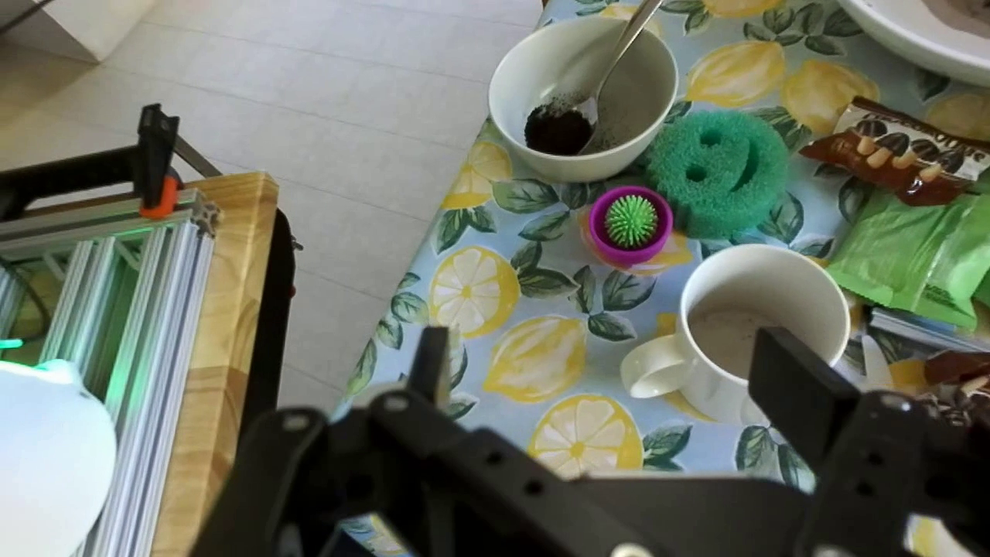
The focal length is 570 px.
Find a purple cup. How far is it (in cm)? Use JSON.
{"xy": [595, 231], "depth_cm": 42.2}
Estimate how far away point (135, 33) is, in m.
2.056
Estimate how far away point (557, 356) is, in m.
0.415
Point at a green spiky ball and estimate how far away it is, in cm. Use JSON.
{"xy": [629, 221], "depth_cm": 41.4}
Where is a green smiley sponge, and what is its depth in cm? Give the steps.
Location: (719, 174)
Opposite edges: (682, 117), (759, 223)
Size in pixels = sqrt((759 - 682)^2 + (223 - 117)^2) = 131 px
Actual size ≈ 10.1 cm
Depth = focal length * actual size / size in pixels = 570 * 10.1 / 131 = 43.9 cm
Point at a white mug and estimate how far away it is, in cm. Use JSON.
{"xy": [697, 372], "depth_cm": 33.5}
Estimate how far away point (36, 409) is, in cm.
38.2
